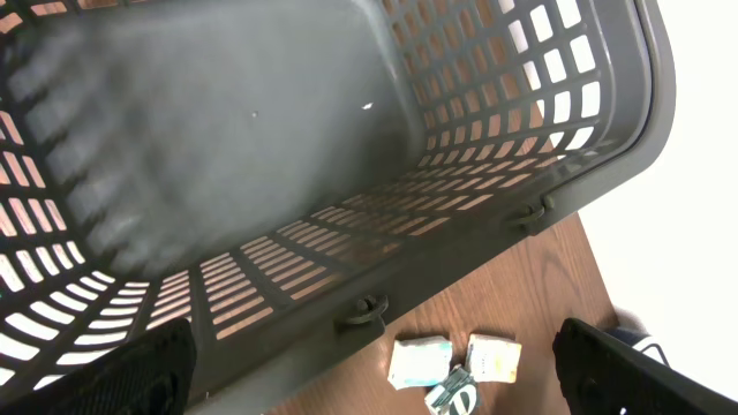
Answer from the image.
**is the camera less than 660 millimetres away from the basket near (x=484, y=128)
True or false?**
True.

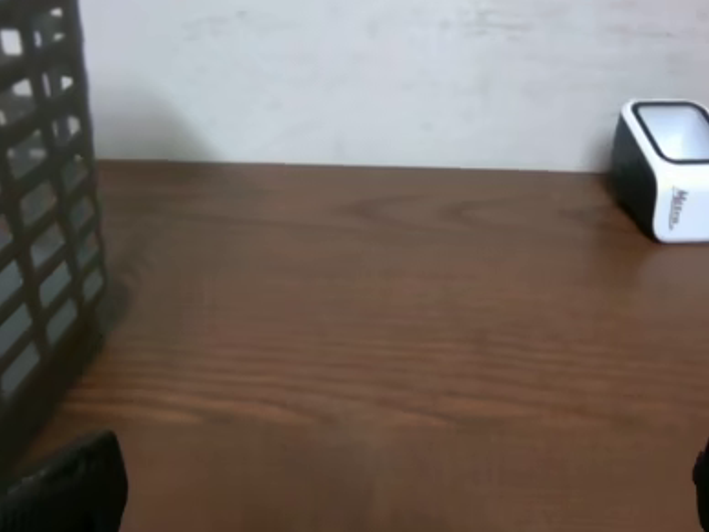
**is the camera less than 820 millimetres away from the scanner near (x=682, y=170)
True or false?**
True.

